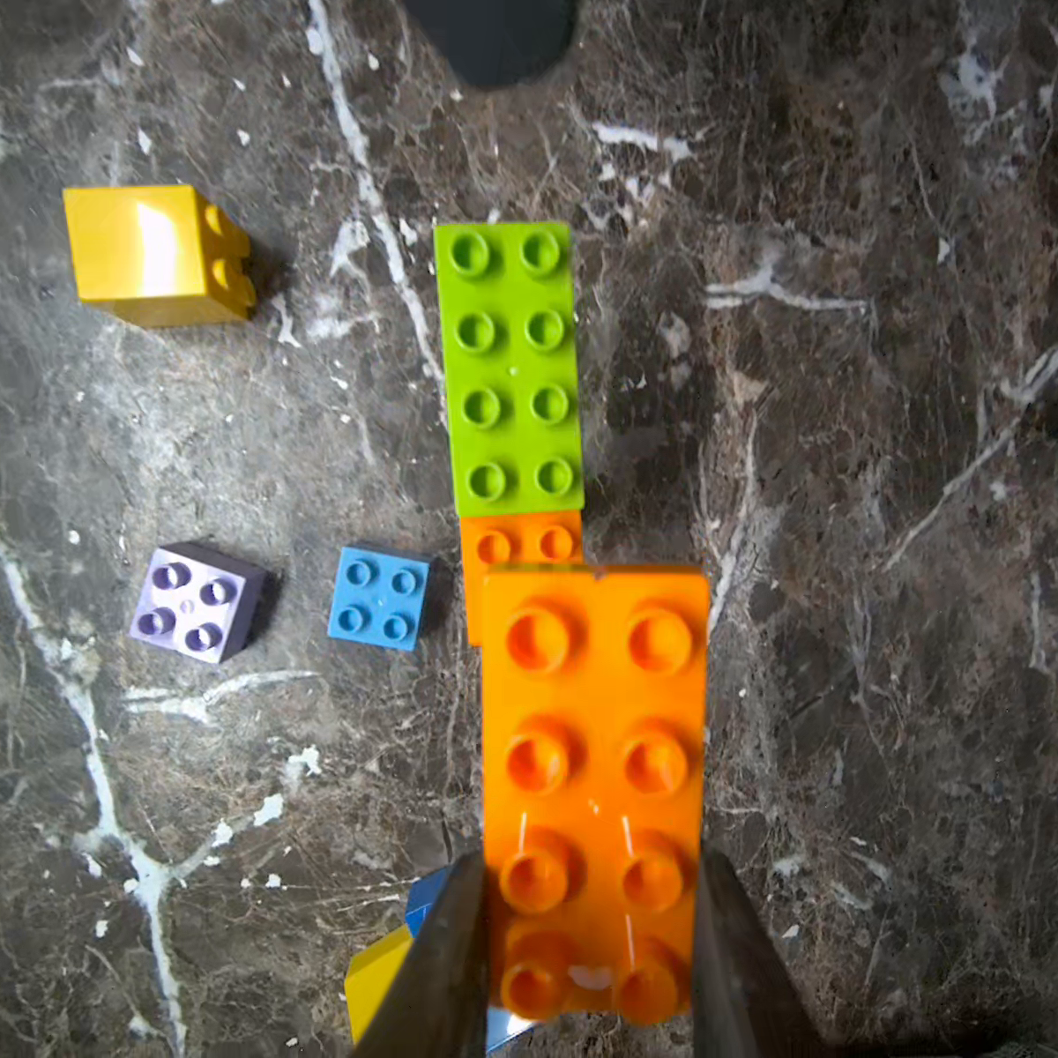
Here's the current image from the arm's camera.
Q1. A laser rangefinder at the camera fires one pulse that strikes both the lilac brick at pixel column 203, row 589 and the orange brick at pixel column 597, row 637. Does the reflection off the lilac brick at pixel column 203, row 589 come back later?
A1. Yes.

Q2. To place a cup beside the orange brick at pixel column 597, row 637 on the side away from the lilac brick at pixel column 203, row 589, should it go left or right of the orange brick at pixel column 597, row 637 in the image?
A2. Right.

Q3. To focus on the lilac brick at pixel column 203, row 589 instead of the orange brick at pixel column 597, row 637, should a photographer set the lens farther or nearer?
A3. Farther.

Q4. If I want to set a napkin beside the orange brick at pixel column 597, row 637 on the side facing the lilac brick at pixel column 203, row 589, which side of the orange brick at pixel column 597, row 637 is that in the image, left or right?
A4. Left.

